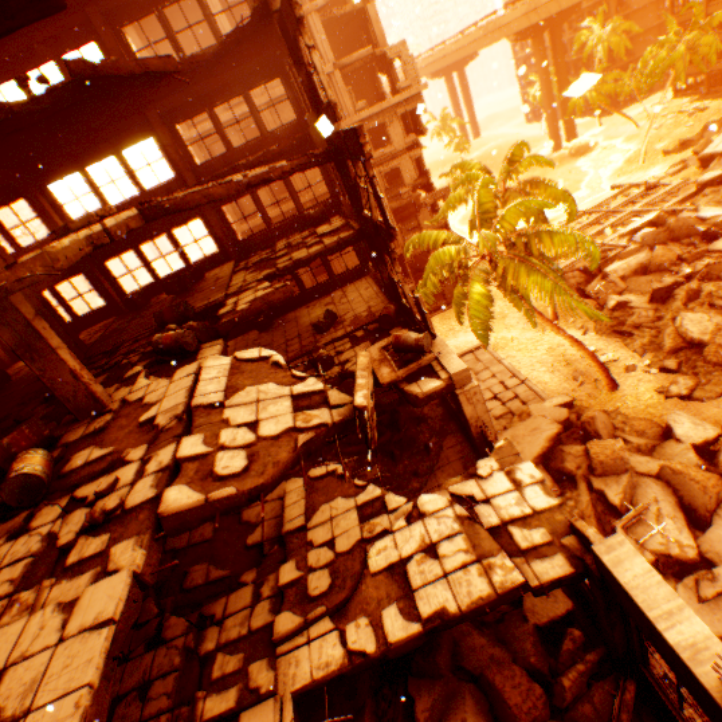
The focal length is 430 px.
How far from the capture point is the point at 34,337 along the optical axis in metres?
7.87

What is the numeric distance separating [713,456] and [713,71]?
2378 inches

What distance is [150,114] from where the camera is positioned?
14.8 meters

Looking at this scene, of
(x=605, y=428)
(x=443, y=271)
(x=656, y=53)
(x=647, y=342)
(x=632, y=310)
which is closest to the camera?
(x=605, y=428)

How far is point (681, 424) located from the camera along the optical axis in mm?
16577

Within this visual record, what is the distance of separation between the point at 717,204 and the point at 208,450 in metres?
35.7

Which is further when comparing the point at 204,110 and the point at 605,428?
the point at 605,428

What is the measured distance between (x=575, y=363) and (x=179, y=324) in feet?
65.2

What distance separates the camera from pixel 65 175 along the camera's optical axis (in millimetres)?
15256

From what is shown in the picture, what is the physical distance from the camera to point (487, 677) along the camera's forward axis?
21.6 ft

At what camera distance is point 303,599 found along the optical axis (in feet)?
23.6

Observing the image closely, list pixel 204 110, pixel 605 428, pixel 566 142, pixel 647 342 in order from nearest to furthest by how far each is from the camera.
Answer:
pixel 204 110 < pixel 605 428 < pixel 647 342 < pixel 566 142

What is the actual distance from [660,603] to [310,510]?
6.31m

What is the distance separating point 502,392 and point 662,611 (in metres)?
18.9

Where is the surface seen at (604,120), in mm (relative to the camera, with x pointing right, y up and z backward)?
(39097, 38702, -67369)

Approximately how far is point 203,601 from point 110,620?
4815 millimetres

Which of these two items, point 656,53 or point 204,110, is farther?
point 656,53

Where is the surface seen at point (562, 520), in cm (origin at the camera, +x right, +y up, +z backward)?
(326, -255, -689)

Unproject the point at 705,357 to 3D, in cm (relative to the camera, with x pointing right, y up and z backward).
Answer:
(1543, 17, -1889)

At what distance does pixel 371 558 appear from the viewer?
23.5 feet

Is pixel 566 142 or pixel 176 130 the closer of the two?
pixel 176 130

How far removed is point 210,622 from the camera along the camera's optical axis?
25.1 ft

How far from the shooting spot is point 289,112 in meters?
27.2
